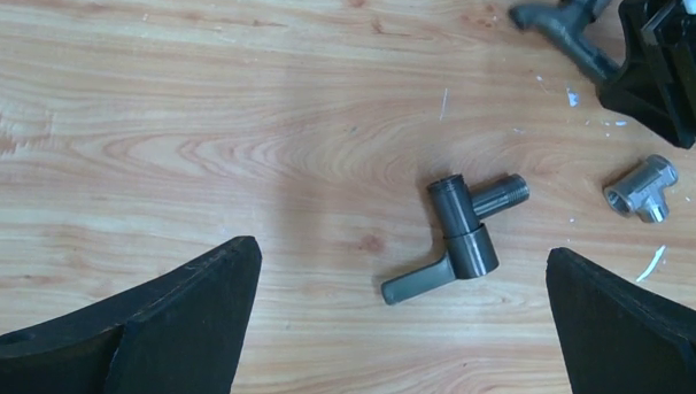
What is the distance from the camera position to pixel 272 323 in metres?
0.328

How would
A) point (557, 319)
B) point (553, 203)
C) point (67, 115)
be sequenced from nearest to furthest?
point (557, 319)
point (67, 115)
point (553, 203)

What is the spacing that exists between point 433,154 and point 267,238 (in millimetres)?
122

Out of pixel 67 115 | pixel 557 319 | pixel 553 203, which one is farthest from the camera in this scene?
pixel 553 203

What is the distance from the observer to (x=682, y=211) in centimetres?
34.2

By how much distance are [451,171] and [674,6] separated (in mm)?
161

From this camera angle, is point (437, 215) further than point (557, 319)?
Yes

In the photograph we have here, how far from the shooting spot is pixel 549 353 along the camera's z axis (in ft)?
1.118

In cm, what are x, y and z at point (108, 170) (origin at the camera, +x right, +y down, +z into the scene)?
(-14.4, -1.6, 31.7)

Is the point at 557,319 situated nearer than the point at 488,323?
Yes

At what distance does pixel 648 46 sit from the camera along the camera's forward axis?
226mm

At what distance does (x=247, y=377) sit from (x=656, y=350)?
0.290m

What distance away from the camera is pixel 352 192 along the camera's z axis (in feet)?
1.072

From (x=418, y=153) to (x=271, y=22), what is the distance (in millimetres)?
125

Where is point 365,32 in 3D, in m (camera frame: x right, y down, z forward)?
(0.012, -0.107, 0.322)

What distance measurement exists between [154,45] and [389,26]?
0.146m

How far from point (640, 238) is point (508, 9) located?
190 mm

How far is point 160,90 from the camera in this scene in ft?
1.038

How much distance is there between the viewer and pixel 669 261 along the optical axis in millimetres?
343

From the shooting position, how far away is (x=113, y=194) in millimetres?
318

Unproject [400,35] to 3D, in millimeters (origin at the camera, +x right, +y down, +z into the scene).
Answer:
(35, -106, 323)

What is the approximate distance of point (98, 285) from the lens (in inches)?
12.61
